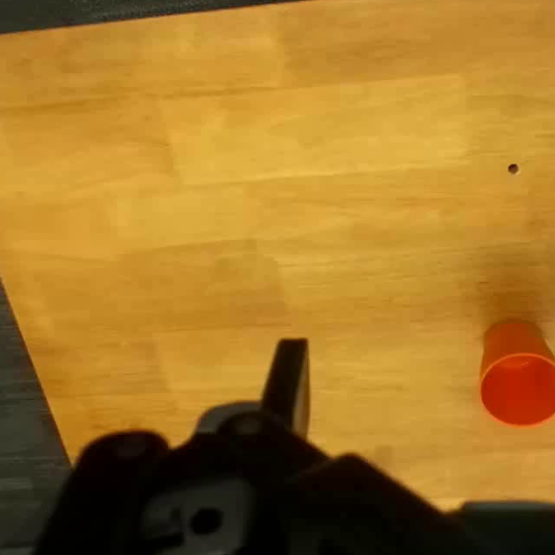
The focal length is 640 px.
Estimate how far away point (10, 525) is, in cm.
193.2
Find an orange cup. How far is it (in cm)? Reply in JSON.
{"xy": [520, 370], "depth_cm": 61.3}
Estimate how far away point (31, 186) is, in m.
0.62
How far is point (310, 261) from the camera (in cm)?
61.4
